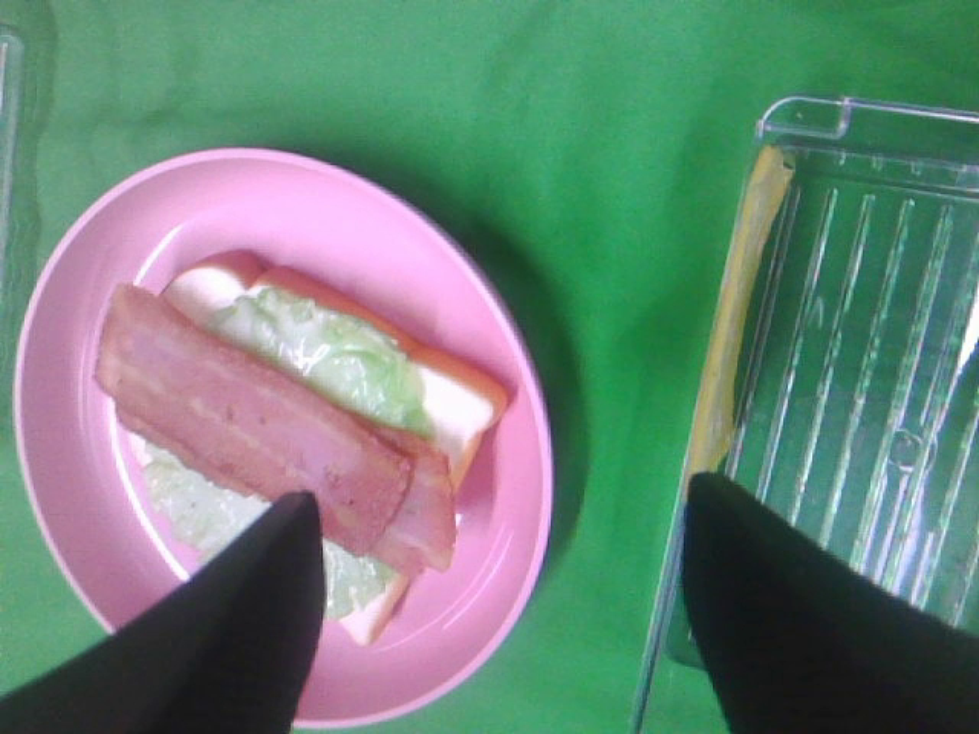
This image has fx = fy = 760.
Does the plate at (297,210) lie left or right of the jaws?
Answer:
left
From the tips of the fingers, how far forward along the approach axis is the plate? I need it in centimeters. Roughly is fine.
Answer:
roughly 18 centimetres
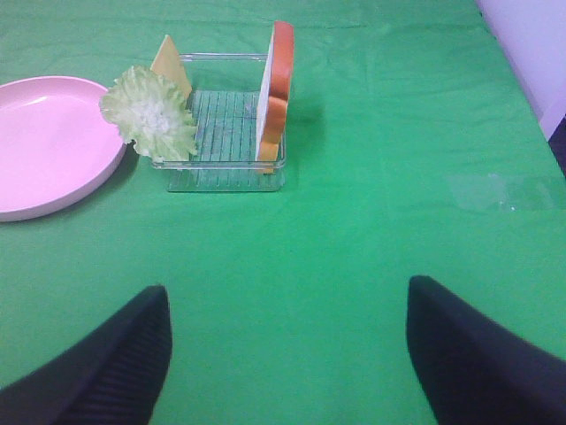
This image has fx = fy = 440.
Does the lettuce lie left or right of the jaws?
Answer:
left
From the tips of the fingers, how far forward along the approach axis is the lettuce? I need it in centimeters. Roughly is fine.
Answer:
roughly 35 centimetres
